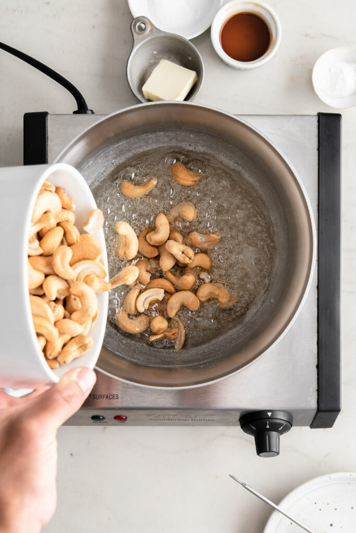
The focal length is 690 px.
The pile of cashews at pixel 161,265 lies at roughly 58.8 cm from the camera.
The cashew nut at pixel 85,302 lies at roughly 46.1 cm from the camera.
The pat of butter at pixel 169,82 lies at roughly 62.5 cm from the camera.
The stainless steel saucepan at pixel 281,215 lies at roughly 58.2 cm from the camera.
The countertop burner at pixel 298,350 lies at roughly 58.5 cm from the camera.
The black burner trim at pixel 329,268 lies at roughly 59.1 cm from the camera.
